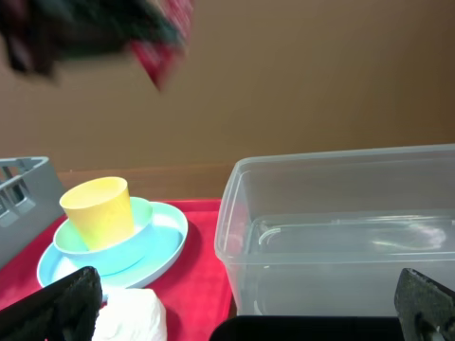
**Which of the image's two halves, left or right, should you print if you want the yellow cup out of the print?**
Right

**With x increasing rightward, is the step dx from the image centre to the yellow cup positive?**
No

